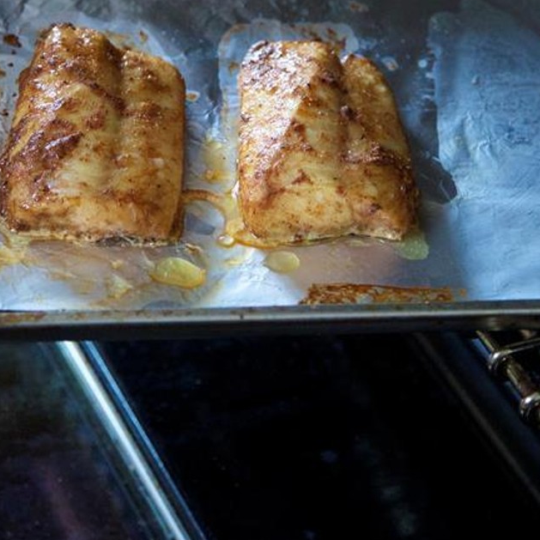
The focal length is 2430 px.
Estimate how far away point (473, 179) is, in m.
1.140
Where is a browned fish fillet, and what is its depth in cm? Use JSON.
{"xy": [95, 142], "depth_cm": 111.3}
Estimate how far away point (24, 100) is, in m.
1.134
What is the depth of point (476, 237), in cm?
110.6
